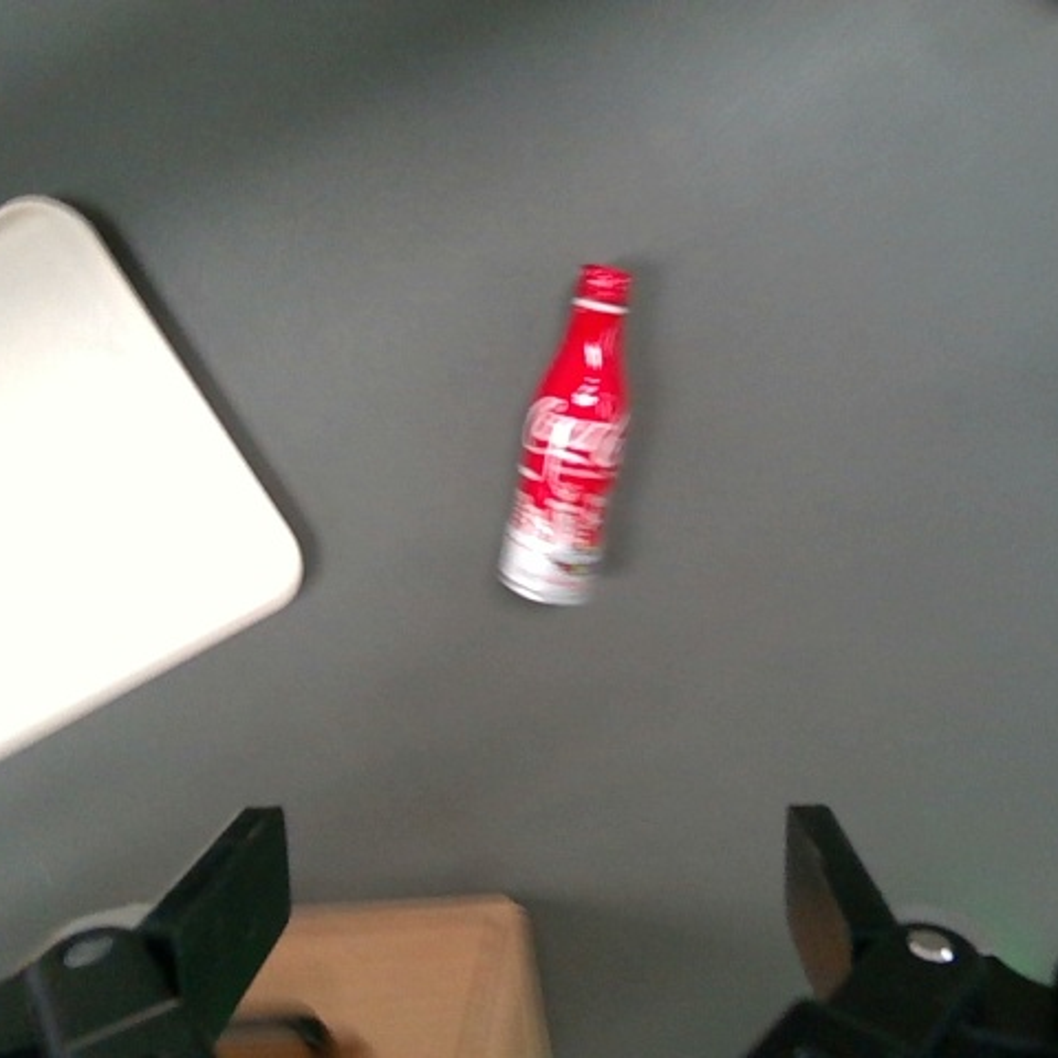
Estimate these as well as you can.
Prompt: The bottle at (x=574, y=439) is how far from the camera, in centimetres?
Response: Depth: 46.3 cm.

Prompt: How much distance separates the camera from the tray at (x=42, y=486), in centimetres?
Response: About 51.4 cm.

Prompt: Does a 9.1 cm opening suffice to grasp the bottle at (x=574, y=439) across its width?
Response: Yes

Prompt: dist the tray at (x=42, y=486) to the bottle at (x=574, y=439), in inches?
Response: That's roughly 13.0 in.

